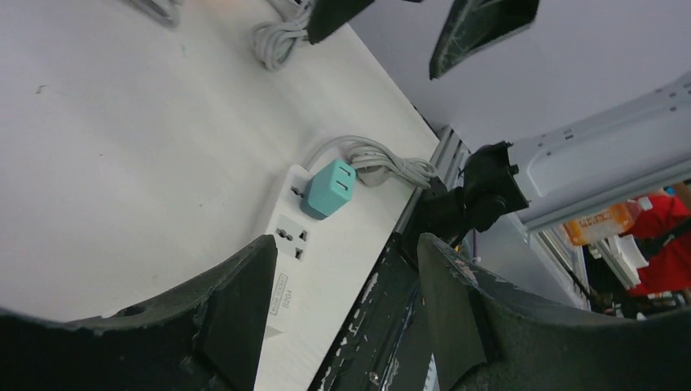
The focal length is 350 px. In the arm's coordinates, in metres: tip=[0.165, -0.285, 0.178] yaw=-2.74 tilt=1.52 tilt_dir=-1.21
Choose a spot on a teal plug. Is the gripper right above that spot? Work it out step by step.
Teal plug: at (332, 183)
Spot straight below the gripper: (201, 327)
Error right in the image ~ 0.058 m
Error up in the image ~ 0.112 m
Image right, in the arm's axes = (cos(yaw), sin(yaw)) = (cos(-2.74), sin(-2.74)) = (-0.920, -0.391)
Image up, in the arm's axes = (-sin(yaw), cos(yaw)) = (0.391, -0.920)
Move = error right * image right + error up * image up = 0.058 * (-0.920, -0.391) + 0.112 * (0.391, -0.920) = (-0.010, -0.126) m
Goal = tip + move = (0.165, -0.285) + (-0.010, -0.126) = (0.155, -0.411) m
Length of the move = sqrt((-0.010)**2 + (-0.126)**2) = 0.126 m
Lined up (within 0.02 m)? 0.126 >= 0.02, so no
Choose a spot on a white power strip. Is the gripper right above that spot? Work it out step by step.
White power strip: at (283, 221)
Spot straight below the gripper: (201, 327)
Error right in the image ~ 0.041 m
Error up in the image ~ 0.090 m
Image right, in the arm's axes = (cos(yaw), sin(yaw)) = (cos(-2.74), sin(-2.74)) = (-0.920, -0.391)
Image up, in the arm's axes = (-sin(yaw), cos(yaw)) = (0.391, -0.920)
Move = error right * image right + error up * image up = 0.041 * (-0.920, -0.391) + 0.090 * (0.391, -0.920) = (-0.003, -0.099) m
Goal = tip + move = (0.165, -0.285) + (-0.003, -0.099) = (0.162, -0.384) m
Length of the move = sqrt((-0.003)**2 + (-0.099)**2) = 0.099 m
Lined up (within 0.02 m)? 0.099 >= 0.02, so no
